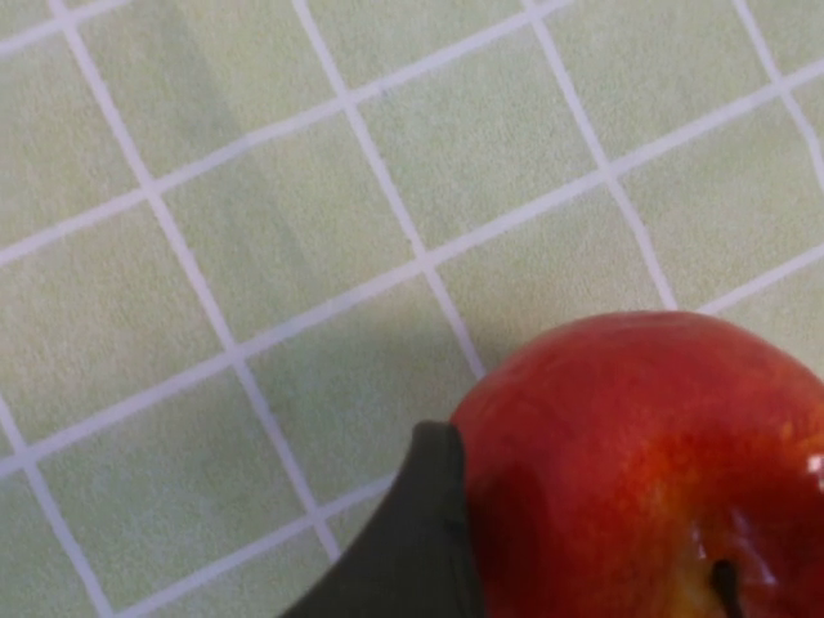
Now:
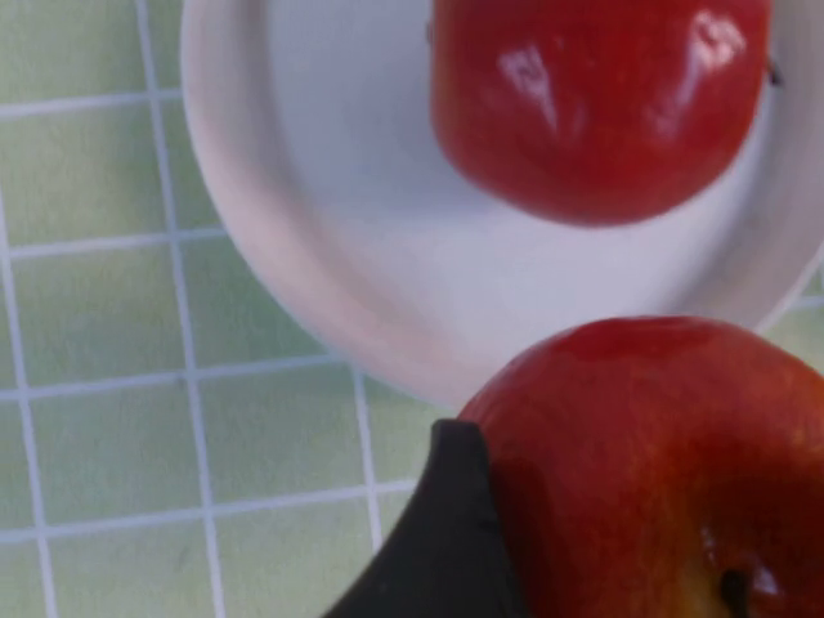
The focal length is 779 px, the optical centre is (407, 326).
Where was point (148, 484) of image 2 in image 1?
out of view
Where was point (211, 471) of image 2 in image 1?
out of view
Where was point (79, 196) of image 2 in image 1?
out of view
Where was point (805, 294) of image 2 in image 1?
out of view
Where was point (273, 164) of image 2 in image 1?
out of view
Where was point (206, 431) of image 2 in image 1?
out of view
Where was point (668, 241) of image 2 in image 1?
out of view
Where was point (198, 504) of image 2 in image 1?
out of view
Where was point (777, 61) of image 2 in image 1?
out of view
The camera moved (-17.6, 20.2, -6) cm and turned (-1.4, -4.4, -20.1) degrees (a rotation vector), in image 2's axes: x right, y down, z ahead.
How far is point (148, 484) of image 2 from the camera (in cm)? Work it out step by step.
Match in image 1: out of view, so can't triangulate
Depth by eye ≈ 23.1 cm
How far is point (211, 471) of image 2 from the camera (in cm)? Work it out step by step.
Match in image 1: out of view, so can't triangulate
Depth by eye ≈ 23.2 cm
